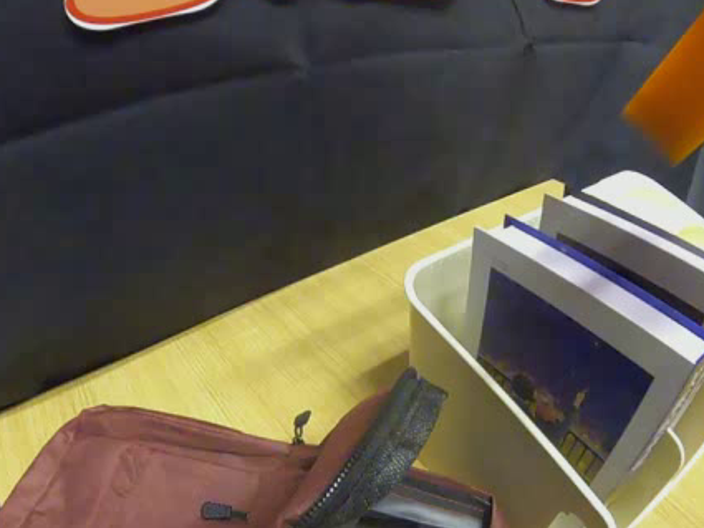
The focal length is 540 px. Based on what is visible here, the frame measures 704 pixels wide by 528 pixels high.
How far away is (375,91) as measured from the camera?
1.632 feet

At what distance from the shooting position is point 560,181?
793 mm

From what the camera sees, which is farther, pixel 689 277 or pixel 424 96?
pixel 424 96

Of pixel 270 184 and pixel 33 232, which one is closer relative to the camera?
pixel 33 232

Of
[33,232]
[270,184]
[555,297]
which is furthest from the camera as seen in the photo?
[270,184]

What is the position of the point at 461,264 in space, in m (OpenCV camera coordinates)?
(0.085, -0.002, 0.406)

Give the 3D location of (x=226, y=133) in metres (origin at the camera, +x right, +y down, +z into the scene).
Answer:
(-0.101, -0.129, 0.430)

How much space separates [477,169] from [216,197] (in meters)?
0.351

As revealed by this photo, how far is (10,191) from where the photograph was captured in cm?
33.6

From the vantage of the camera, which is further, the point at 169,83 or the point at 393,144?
the point at 393,144

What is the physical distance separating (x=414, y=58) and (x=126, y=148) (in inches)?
11.46

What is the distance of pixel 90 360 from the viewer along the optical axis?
1.577ft

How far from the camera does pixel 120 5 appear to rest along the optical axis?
0.305 meters

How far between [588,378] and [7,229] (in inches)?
16.61

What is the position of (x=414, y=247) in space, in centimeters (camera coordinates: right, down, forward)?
(7.9, -2.5, 65.7)

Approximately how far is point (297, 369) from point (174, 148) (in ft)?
0.856

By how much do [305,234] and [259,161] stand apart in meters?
0.121

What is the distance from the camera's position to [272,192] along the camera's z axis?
1.644 ft

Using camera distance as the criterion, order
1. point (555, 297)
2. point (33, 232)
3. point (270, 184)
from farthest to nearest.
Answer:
1. point (270, 184)
2. point (33, 232)
3. point (555, 297)

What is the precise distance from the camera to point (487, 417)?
308mm

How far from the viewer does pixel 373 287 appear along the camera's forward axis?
1.960ft

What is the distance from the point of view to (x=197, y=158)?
0.426 m

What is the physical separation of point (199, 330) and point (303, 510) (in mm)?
429
